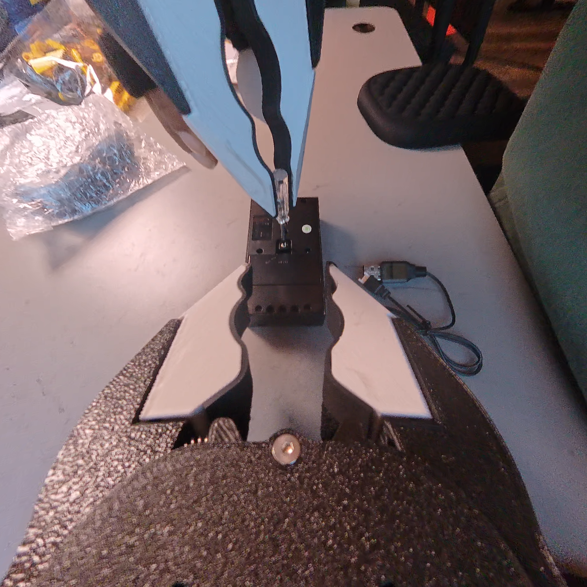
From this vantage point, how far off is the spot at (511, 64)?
approx. 170.3 cm
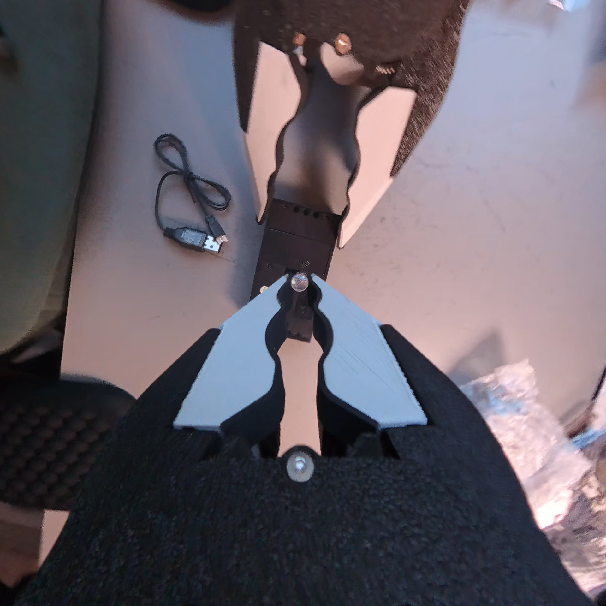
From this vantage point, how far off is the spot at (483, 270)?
approx. 22.0 cm
